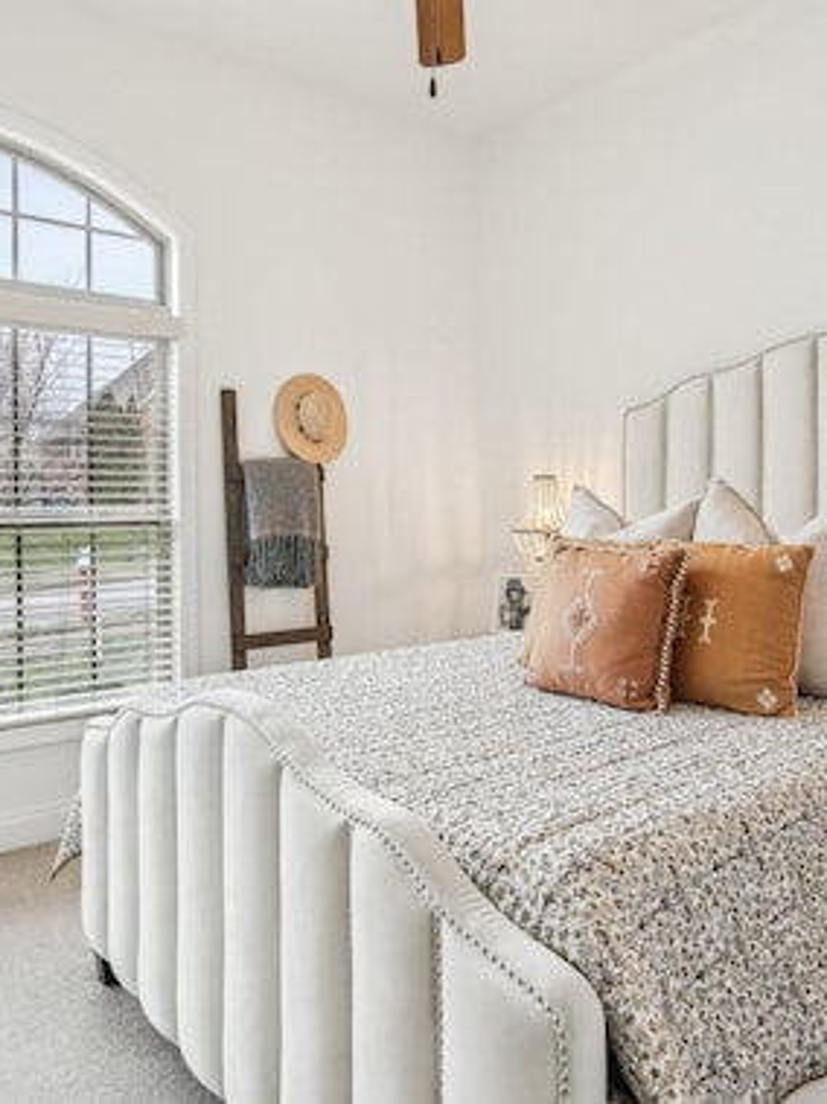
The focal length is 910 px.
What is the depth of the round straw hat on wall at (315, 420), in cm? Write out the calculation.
Edge pixels: (310, 372), (310, 463)
Actual size ~ 38.6 cm
Apparent size = 463 - 372 = 91 px
Depth = focal length * actual size / apparent size = 910 * 38.6 / 91 = 386.0 cm
